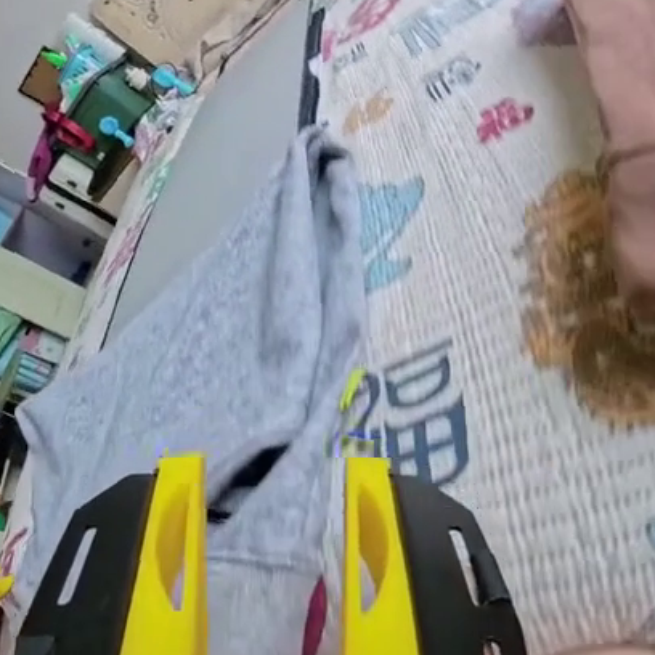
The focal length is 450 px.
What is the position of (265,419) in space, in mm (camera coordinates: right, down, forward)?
(-44, 64, 315)

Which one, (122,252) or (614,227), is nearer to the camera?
(614,227)

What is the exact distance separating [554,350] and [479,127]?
0.718 feet

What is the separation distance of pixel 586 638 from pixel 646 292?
148 millimetres

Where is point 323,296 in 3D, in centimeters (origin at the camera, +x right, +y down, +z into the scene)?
(-0.3, -2.5, 35.6)

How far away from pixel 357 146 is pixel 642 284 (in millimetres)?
361

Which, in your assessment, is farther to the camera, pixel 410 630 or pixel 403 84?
pixel 403 84

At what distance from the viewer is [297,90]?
0.66 m

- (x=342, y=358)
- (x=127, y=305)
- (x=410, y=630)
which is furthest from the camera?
(x=127, y=305)

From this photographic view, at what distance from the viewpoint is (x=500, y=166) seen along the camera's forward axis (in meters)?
0.32

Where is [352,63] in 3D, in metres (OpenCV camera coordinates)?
(0.042, -0.376, 0.610)

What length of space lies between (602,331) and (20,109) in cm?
305.4

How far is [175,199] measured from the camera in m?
0.84

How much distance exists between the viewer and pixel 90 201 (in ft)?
7.46

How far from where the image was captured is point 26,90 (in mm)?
2111

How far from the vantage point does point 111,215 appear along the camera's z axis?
2389mm

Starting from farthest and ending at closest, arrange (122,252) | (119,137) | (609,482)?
(119,137)
(122,252)
(609,482)

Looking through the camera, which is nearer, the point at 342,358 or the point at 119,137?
the point at 342,358

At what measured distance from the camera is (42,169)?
2.13 metres

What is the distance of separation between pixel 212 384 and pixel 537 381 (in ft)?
0.88

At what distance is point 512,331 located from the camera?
9.56 inches

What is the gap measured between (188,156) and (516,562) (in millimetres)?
1029

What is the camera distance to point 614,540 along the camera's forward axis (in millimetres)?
159
